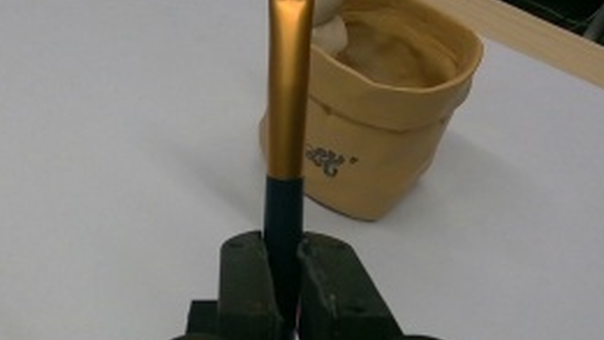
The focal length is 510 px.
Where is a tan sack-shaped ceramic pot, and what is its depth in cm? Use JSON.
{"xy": [389, 89], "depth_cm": 17.9}
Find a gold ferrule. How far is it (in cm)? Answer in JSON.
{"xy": [292, 15], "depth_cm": 7.6}
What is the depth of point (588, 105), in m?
0.291
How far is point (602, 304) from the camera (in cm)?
21.8
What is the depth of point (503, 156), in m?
0.270
